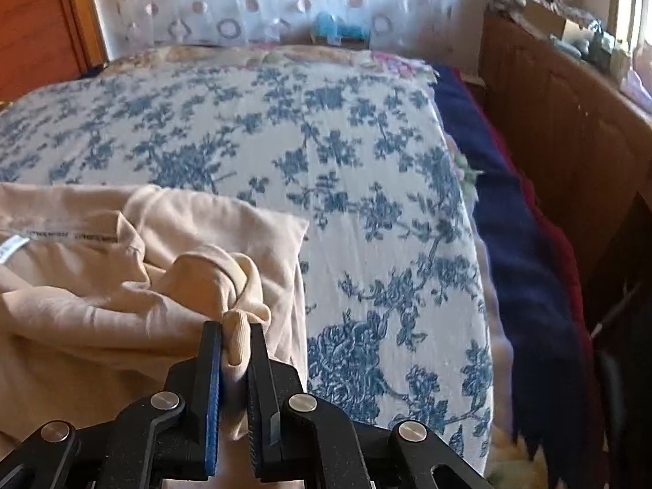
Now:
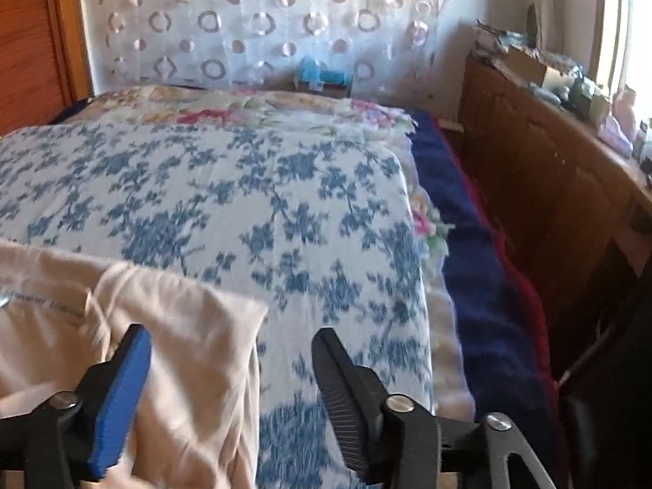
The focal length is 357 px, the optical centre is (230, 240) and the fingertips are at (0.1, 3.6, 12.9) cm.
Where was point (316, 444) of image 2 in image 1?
[370, 368]
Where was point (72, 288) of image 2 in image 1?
[98, 217]
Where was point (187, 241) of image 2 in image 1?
[217, 168]
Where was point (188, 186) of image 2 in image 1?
[214, 119]
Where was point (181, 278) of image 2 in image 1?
[215, 197]
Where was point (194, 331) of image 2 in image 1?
[233, 245]
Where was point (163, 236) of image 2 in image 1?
[191, 166]
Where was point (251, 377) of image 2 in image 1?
[297, 293]
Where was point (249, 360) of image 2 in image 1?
[294, 274]
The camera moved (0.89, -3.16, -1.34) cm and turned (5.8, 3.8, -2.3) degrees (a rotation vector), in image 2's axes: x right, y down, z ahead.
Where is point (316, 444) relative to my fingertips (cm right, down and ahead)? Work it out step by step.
In image 1: (370, 368)
Lens distortion: too large to triangulate
Depth by eye ≈ 17.3 cm
Right of the camera ≈ 4.9 cm
Down from the camera ≈ 11.4 cm
From the fingertips = (right, down, depth) - fingertips = (4.9, 11.4, 17.3) - (0.1, 3.6, 12.9) = (4.8, 7.8, 4.4) cm
Would the fingertips close on that exact spot? no
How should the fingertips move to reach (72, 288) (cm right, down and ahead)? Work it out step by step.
In image 1: (98, 217)
Lens distortion: too large to triangulate
Depth by eye ≈ 24.2 cm
Right of the camera ≈ -11.6 cm
Down from the camera ≈ 3.5 cm
From the fingertips = (right, down, depth) - fingertips = (-11.6, 3.5, 24.2) - (0.1, 3.6, 12.9) = (-11.7, -0.1, 11.3) cm
Would the fingertips close on that exact spot? no
